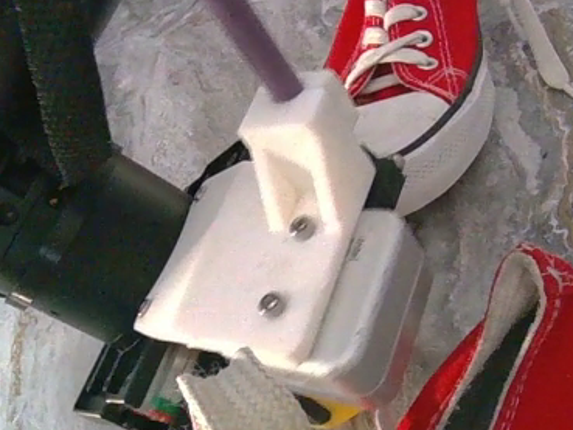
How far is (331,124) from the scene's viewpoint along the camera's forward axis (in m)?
0.131

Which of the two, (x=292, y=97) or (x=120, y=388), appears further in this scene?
(x=120, y=388)

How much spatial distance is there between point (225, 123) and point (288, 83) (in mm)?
277

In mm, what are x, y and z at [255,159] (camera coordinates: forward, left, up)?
(139, 7, 12)

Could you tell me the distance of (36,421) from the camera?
12.92 inches

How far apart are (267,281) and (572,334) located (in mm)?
86

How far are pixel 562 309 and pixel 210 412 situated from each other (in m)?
0.117

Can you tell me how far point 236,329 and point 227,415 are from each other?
0.062 metres

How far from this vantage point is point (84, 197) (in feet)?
0.557

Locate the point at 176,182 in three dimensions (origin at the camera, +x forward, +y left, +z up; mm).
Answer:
(391, 70, 20)

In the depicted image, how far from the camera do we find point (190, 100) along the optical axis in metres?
0.442

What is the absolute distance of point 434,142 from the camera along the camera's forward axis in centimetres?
24.9

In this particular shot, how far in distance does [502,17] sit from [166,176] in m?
0.220

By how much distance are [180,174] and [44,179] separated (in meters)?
0.230

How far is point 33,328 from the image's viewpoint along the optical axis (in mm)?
378

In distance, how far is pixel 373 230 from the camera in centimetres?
13.5

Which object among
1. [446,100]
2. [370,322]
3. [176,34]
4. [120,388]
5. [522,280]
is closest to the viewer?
[370,322]

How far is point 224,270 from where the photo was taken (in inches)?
5.91

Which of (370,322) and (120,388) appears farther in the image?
(120,388)

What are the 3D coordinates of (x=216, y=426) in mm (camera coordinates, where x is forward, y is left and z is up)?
(73, 9, -26)

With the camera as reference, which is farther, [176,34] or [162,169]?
[176,34]

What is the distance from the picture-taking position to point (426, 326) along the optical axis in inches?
9.73

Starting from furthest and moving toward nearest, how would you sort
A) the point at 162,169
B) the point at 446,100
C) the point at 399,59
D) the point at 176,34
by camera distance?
the point at 176,34, the point at 162,169, the point at 399,59, the point at 446,100
